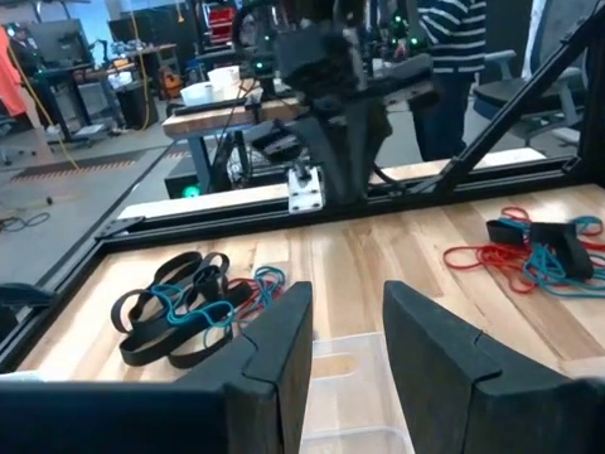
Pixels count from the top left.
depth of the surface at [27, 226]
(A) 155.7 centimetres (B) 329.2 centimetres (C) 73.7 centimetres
B
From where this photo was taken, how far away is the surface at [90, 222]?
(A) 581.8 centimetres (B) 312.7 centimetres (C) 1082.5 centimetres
B
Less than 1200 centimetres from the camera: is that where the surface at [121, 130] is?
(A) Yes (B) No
A
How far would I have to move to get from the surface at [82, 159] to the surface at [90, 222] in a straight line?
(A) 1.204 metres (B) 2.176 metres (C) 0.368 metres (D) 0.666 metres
B
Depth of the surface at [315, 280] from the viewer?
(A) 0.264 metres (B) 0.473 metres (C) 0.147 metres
B
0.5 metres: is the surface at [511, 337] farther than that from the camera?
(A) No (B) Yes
A
